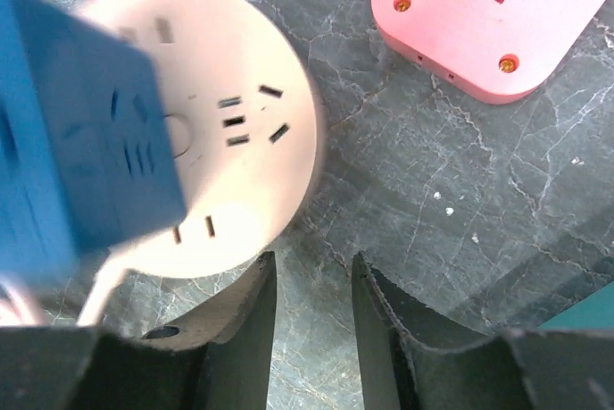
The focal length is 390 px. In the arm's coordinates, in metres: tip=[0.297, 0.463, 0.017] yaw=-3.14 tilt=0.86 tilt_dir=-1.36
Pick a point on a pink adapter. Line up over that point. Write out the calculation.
Pink adapter: pixel (492, 45)
Where the gripper would land: (319, 255)
Offset right in the image: about 0.060 m
Offset up in the image: about 0.072 m
Image right, in the arm's axes = (cos(yaw), sin(yaw)) = (cos(-3.14), sin(-3.14)) = (-1.000, -0.002)
Image up, in the arm's axes = (-sin(yaw), cos(yaw)) = (0.002, -1.000)
Move = offset right * image right + offset up * image up = 0.060 * (-1.000, -0.002) + 0.072 * (0.002, -1.000) = (-0.060, -0.072) m
Target = tip + move = (0.297, 0.463) + (-0.060, -0.072) = (0.237, 0.391) m
Distance to move = sqrt((-0.060)^2 + (-0.072)^2) = 0.094 m
Lined up before the move (within 0.02 m)? 0.094 >= 0.02, so no
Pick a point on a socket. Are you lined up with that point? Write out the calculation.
Socket: pixel (243, 106)
Where the gripper would land: (319, 255)
Offset right in the image: about -0.022 m
Offset up in the image: about 0.055 m
Image right, in the arm's axes = (cos(yaw), sin(yaw)) = (cos(-3.14), sin(-3.14)) = (-1.000, -0.002)
Image up, in the arm's axes = (-sin(yaw), cos(yaw)) = (0.002, -1.000)
Move = offset right * image right + offset up * image up = -0.022 * (-1.000, -0.002) + 0.055 * (0.002, -1.000) = (0.022, -0.055) m
Target = tip + move = (0.297, 0.463) + (0.022, -0.055) = (0.319, 0.408) m
Distance to move = sqrt(0.022^2 + (-0.055)^2) = 0.059 m
Lined up (within 0.02 m)? 0.059 >= 0.02, so no
